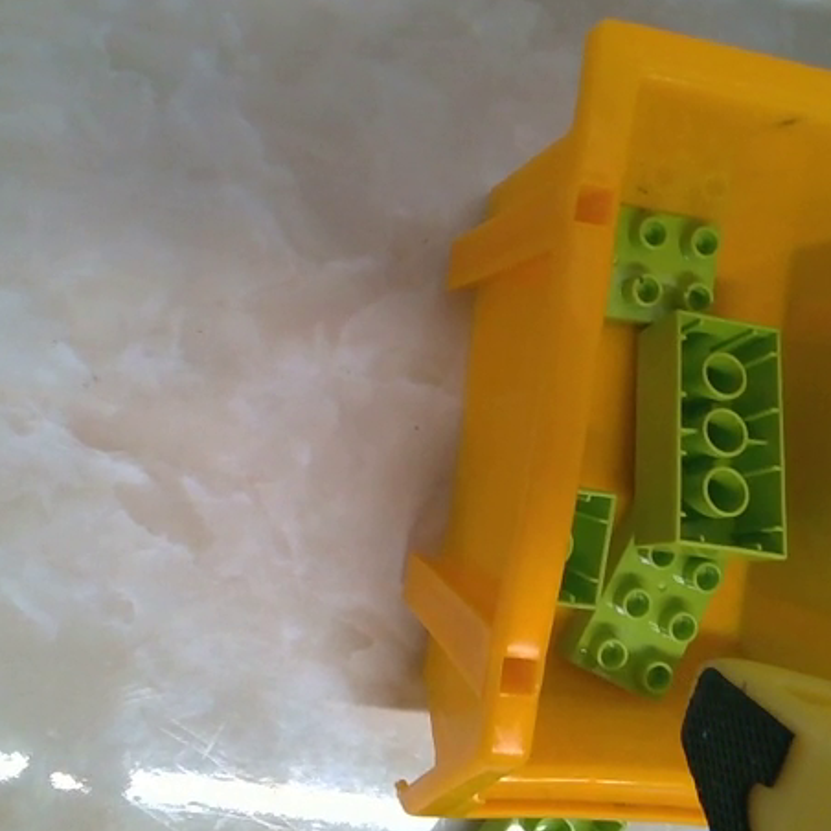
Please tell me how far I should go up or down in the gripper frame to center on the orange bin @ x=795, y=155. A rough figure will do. Move the gripper 2 in up.
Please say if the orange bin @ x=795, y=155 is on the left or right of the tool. Right, no doubt.
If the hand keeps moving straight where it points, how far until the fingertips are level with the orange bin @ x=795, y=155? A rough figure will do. Still 4 in.
